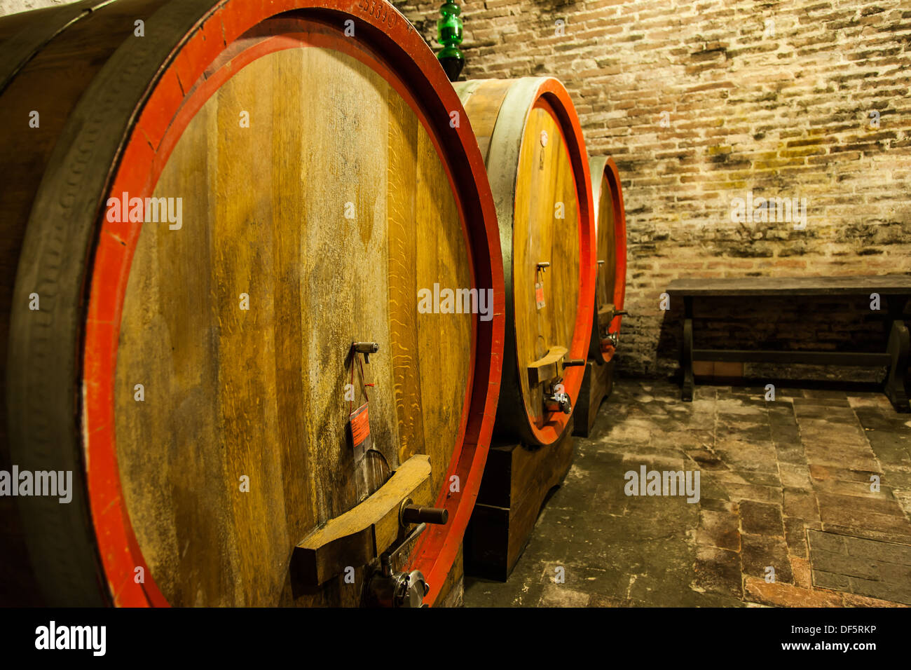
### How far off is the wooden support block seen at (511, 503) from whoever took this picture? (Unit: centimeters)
~279.7 centimeters.

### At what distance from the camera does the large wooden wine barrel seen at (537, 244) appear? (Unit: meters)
~2.721 meters.

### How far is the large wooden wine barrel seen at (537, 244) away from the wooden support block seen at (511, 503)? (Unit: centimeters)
~97.8 centimeters.

